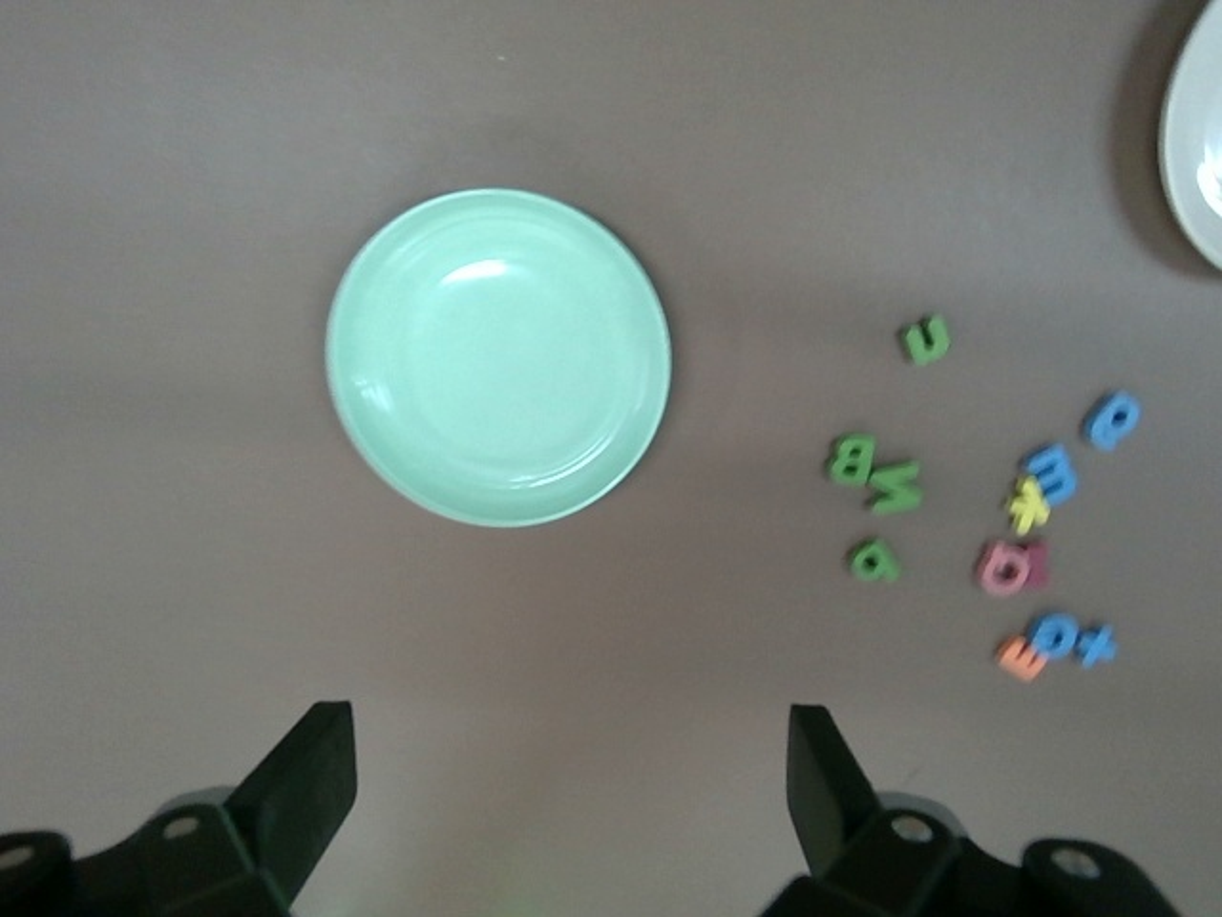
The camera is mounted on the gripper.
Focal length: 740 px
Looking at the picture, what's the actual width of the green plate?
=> 20.1 centimeters.
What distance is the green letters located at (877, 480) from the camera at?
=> 48.2 centimeters.
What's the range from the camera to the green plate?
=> 45.3 centimeters.
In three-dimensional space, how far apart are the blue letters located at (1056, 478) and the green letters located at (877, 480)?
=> 12.2 centimeters.
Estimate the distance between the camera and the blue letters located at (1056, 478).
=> 48.7 centimeters.
